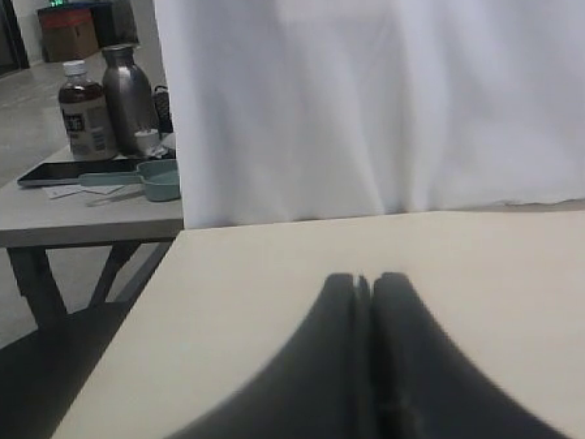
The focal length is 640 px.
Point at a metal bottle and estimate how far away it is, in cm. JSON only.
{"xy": [127, 86], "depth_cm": 108.0}
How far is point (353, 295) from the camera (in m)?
0.103
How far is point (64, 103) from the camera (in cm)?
104.2
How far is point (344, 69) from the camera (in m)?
0.675
